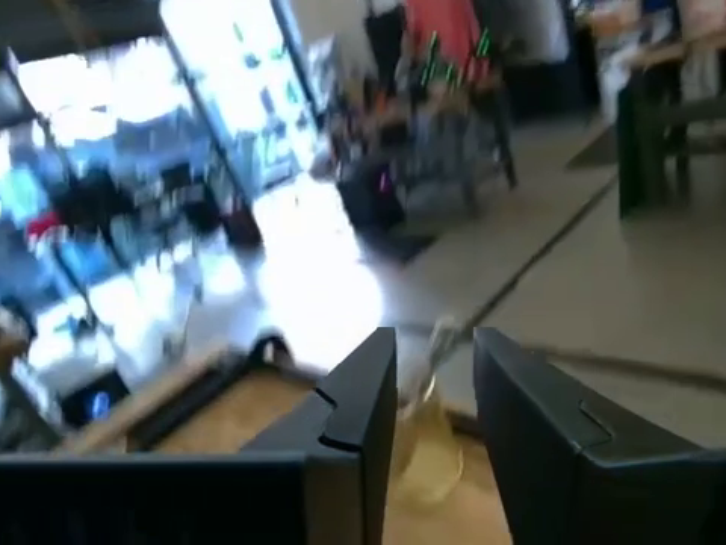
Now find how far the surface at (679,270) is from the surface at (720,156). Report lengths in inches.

approximately 53.8 in

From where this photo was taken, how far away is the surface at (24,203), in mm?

approximately 3581 mm

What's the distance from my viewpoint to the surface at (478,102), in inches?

approximately 145.5 in

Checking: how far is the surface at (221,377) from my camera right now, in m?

approximately 0.758 m

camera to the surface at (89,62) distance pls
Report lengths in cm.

approximately 366.5 cm

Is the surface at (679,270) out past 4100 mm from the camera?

no

